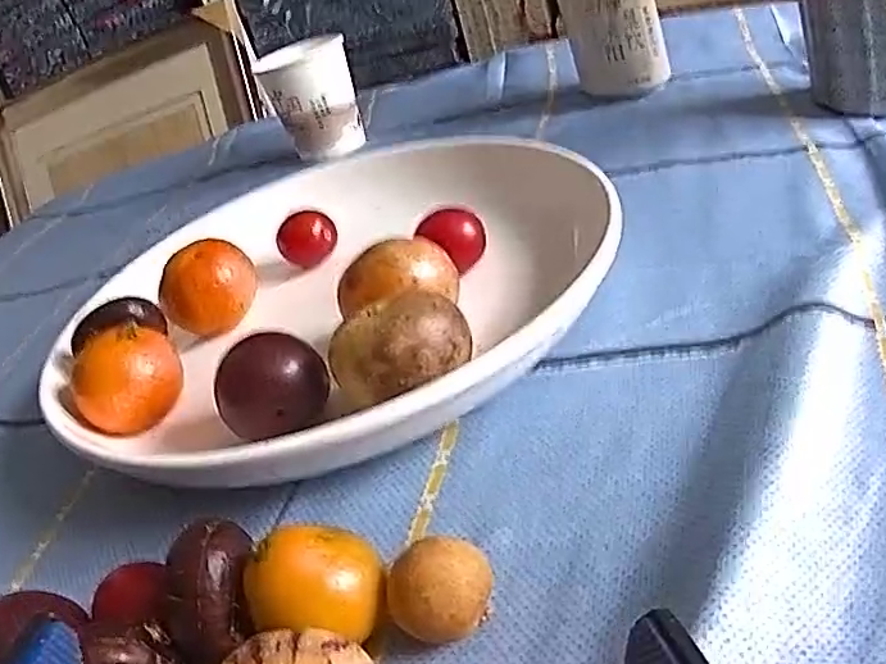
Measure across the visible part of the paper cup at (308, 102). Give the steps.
True size ~ 6.0 cm
Opposite edges: (275, 111), (355, 91)
Apparent size = sqrt((355 - 275)**2 + (111 - 91)**2) = 82 px
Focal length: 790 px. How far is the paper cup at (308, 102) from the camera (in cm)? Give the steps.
Distance from the camera = focal length * true size / apparent size = 790 * 6.0 / 82 = 57.8 cm
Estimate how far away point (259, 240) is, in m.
0.423
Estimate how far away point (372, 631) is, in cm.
19.3
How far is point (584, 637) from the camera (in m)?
0.183
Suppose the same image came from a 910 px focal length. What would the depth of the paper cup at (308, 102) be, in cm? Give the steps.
Distance from the camera = focal length * true size / apparent size = 910 * 6.0 / 82 = 66.6 cm
